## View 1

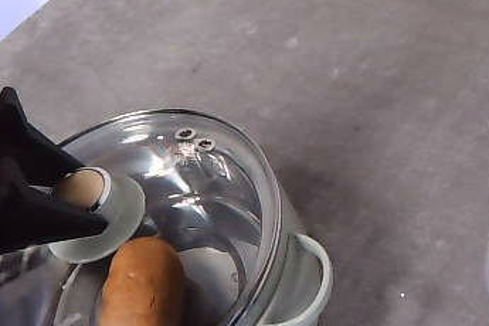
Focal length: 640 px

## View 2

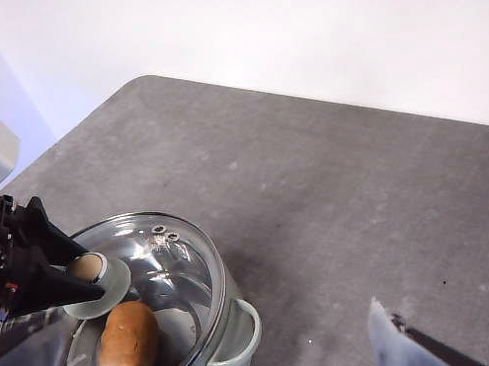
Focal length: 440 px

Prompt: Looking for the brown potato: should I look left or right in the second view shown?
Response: Left.

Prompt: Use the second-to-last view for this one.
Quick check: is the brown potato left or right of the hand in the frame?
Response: Left.

